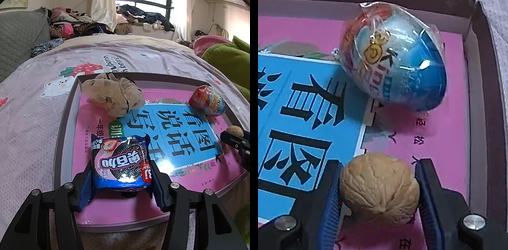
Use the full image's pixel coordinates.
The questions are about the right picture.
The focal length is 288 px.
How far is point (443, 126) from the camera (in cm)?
16.2
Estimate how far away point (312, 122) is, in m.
0.16
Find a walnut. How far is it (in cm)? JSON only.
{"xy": [379, 188], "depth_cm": 9.8}
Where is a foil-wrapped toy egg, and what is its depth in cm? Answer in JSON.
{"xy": [393, 62], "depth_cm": 13.7}
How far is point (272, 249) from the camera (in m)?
0.06
